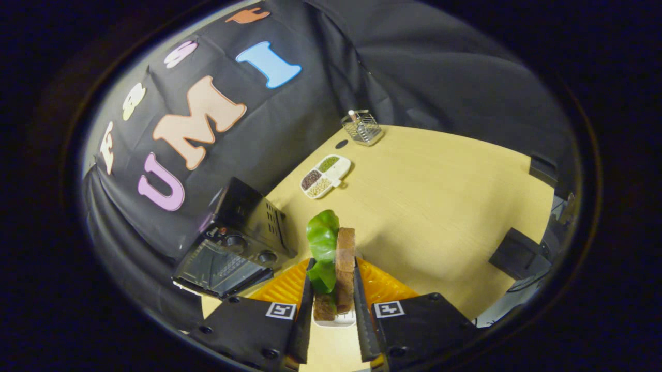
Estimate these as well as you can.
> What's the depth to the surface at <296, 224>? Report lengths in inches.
16.4 inches
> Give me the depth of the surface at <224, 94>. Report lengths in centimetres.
42.9 centimetres
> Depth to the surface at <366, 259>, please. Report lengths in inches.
9.2 inches
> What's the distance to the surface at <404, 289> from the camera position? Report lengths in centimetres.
8.2 centimetres
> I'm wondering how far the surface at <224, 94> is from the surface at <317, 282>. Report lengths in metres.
0.722 metres
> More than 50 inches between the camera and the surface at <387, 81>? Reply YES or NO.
NO
